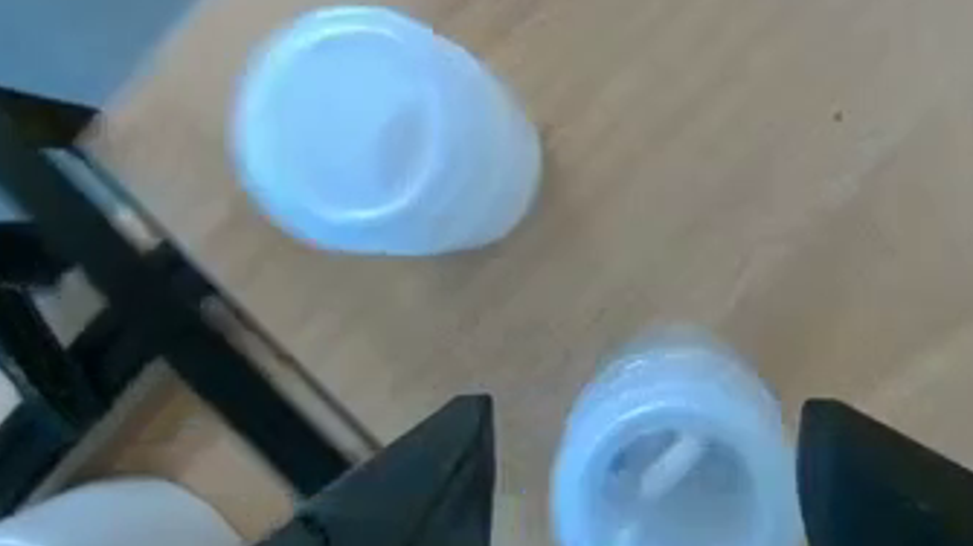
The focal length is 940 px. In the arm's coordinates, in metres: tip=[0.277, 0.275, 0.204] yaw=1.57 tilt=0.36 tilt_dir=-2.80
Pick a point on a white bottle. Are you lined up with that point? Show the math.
White bottle: pixel (381, 132)
Spot straight below the gripper: (678, 380)
Gap right in the picture ≈ -0.035 m
Gap up in the picture ≈ 0.038 m
Picture right, in the arm's axes = (cos(yaw), sin(yaw)) = (cos(1.57), sin(1.57)) = (0.001, 1.000)
Picture up, in the arm's axes = (-sin(yaw), cos(yaw)) = (-1.000, 0.001)
Move = gap right × picture right + gap up × picture up = -0.035 × (0.001, 1.000) + 0.038 × (-1.000, 0.001) = (-0.038, -0.035) m
Target = tip + move = (0.277, 0.275) + (-0.038, -0.035) = (0.239, 0.240) m
Distance to move = √((-0.038)² + (-0.035)²) = 0.052 m
Lined up (within 0.02 m)? 0.052 ≥ 0.02, so no
